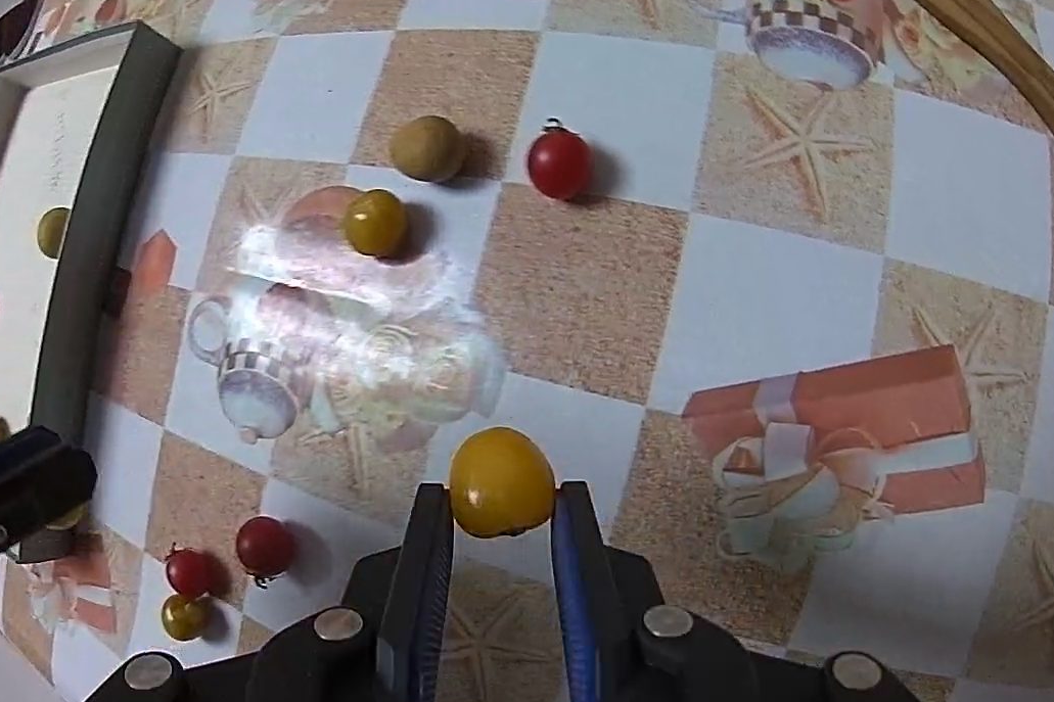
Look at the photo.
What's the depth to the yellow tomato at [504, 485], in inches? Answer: about 4.5in
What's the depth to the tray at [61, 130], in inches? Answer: about 12.4in
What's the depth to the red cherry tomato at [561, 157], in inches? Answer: about 7.5in
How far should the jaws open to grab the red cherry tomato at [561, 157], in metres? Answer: about 0.021m
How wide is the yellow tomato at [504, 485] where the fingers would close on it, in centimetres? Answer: about 2.0cm
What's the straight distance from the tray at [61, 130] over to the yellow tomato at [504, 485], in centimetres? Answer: about 38.2cm
